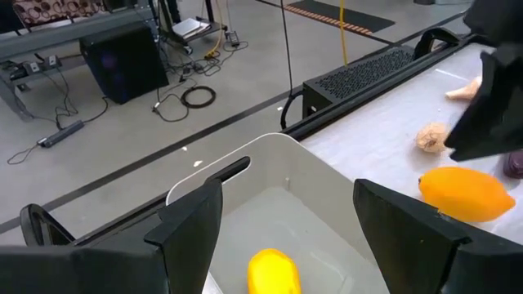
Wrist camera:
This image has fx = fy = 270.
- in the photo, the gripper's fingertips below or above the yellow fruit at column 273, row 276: above
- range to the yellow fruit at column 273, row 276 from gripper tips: 5.5 inches
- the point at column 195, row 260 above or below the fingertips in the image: below
